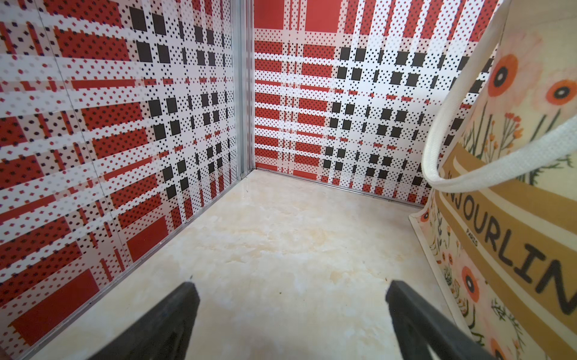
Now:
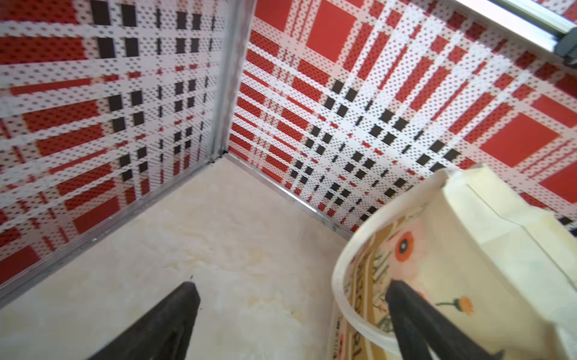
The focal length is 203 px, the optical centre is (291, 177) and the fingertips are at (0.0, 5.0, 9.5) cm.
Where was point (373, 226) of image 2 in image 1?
[442, 126]
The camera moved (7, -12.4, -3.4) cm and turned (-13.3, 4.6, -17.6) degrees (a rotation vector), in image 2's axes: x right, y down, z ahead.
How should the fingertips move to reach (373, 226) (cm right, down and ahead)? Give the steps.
Match in image 1: (442, 126)
Lens distortion: small
Without the rotation = (442, 126) rotated by (13.3, -4.6, 17.6) degrees = (441, 125)
Disparity in y = 125 - 226 = -101 px
Pixels from centre = 125 - 177 = -52 px
Depth = (focal length * move down - pixels from centre * move ahead) / disparity = (203 * (-12.4) - (-52) * (-3.4)) / (-101) = (-2517.2 - 176.8) / (-101) = -2694 / (-101) = 26.7 cm
Right of the camera ≈ 10.9 cm
Down from the camera ≈ 5.9 cm
Offset = (right, down, depth) - fingertips = (10.9, 5.9, 26.7) - (0.0, 5.0, 9.5) = (10.9, 0.9, 17.2) cm
Between the fingers? no
